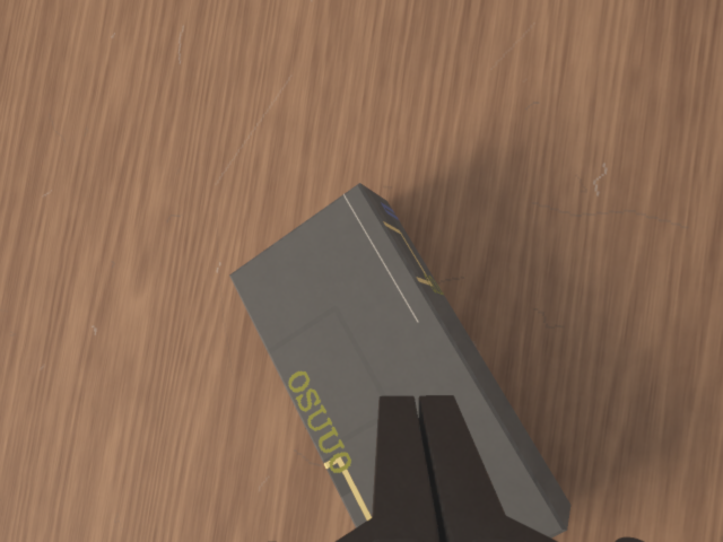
Is it the box at <374, 340> or the spot at <61, 220> that's farther from the camera?

the spot at <61, 220>

Depth reading at the spot at <146, 422>? Use centimeters. Roughly is fine.

21 centimeters

Along the camera's depth axis, how much farther is the spot at <153, 73> than the spot at <504, 69>? Use centimeters. Roughly is fine.

4 centimeters

